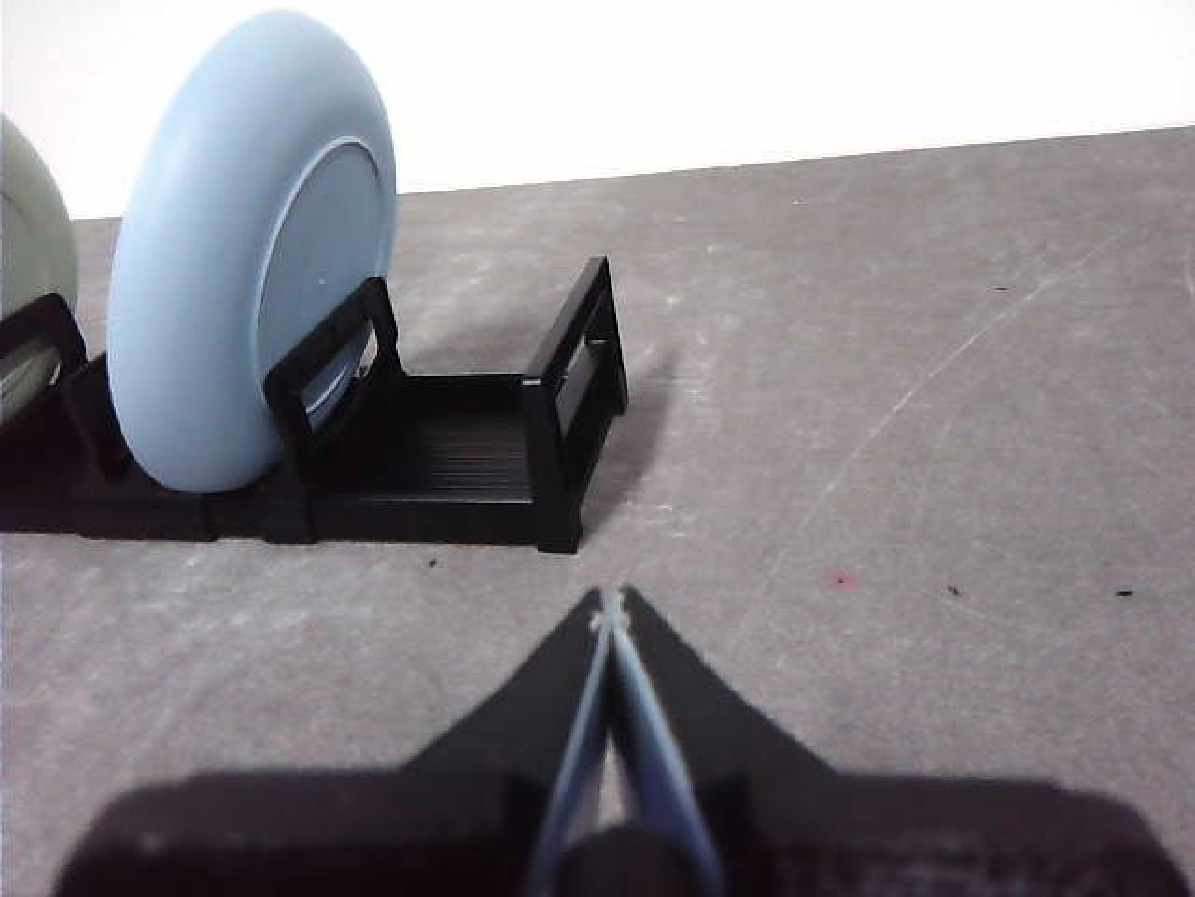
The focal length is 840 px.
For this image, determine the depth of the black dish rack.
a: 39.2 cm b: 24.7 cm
a
